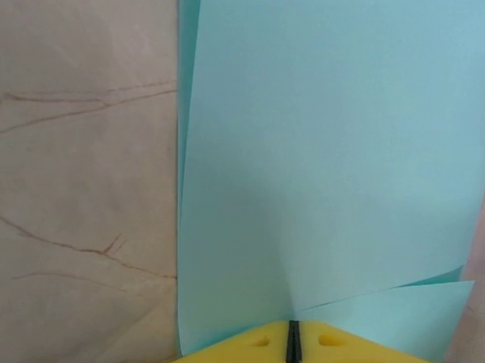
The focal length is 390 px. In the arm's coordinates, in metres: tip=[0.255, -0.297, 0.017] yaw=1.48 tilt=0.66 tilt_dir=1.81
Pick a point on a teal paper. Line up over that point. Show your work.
Teal paper: at (352, 79)
Going straight down, the gripper lands at: (289, 337)
Offset right in the image: about 0.017 m
Offset up in the image: about 0.061 m
Image right, in the arm's axes = (cos(yaw), sin(yaw)) = (cos(1.48), sin(1.48)) = (0.091, 0.996)
Image up, in the arm's axes = (-sin(yaw), cos(yaw)) = (-0.996, 0.091)
Move = offset right * image right + offset up * image up = 0.017 * (0.091, 0.996) + 0.061 * (-0.996, 0.091) = (-0.059, 0.022) m
Goal = tip + move = (0.255, -0.297) + (-0.059, 0.022) = (0.196, -0.275) m
Length of the move = sqrt((-0.059)^2 + 0.022^2) = 0.063 m
Lined up before the move (within 0.02 m)? 0.063 >= 0.02, so no
